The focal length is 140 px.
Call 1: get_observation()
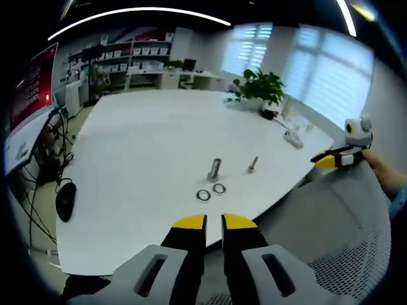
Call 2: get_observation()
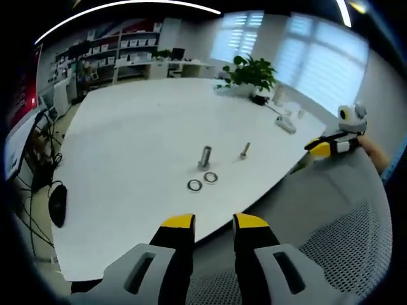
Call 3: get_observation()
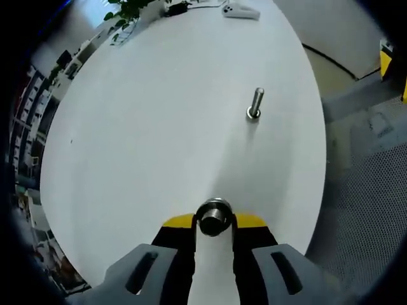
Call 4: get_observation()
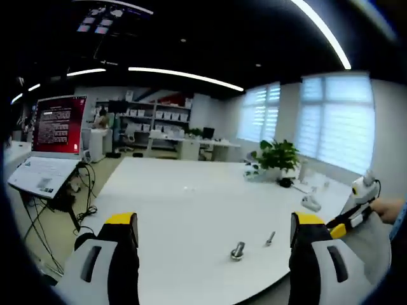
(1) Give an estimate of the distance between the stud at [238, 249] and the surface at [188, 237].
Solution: Around 0.16 meters.
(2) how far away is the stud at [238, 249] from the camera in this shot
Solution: Approximately 0.30 meters.
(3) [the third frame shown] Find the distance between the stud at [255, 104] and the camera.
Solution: 0.15 meters, roughly.
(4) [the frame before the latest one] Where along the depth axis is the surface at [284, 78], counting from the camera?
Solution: 0.20 meters or so.
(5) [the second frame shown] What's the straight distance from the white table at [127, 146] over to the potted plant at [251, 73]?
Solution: They're about 0.90 meters apart.
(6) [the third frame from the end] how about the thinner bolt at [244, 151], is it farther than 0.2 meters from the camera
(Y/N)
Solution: Y
